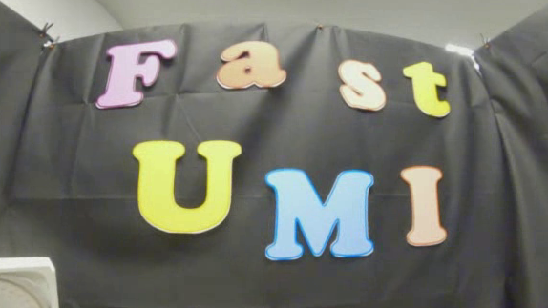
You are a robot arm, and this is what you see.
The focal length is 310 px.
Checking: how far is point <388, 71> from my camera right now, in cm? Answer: 118.6 centimeters, roughly.
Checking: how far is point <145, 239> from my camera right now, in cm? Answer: 87.0 centimeters, roughly.
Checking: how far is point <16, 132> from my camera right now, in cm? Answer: 89.5 centimeters, roughly.
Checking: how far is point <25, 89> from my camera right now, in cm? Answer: 95.4 centimeters, roughly.
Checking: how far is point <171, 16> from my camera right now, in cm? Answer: 262.1 centimeters, roughly.
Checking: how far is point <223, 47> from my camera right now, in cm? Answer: 114.4 centimeters, roughly.
